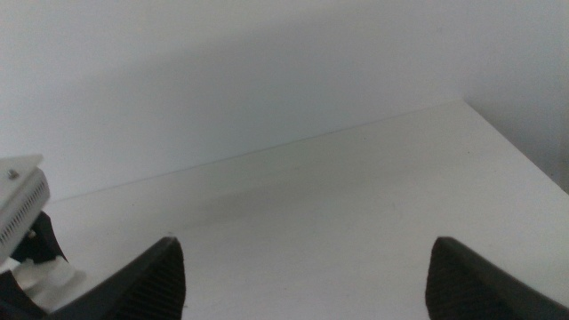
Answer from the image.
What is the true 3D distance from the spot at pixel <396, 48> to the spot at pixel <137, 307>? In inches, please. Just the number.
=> 22.4
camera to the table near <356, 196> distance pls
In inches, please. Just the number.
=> 18.5
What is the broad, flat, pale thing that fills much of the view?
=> It is a flat surface that looks like a tabletop.
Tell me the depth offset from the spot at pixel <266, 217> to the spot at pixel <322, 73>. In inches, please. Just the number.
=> 4.7
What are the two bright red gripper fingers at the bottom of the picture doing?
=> The two gripper fingers at the bottom are black, not red, and they are held apart with nothing between them.
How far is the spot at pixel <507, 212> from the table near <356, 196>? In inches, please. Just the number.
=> 6.0
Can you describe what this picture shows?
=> A gripper's two dark fingers reach in from the bottom over a mostly bare, pale surface with a plain grey backdrop behind it, and a partly visible white and black object sits at the left edge.
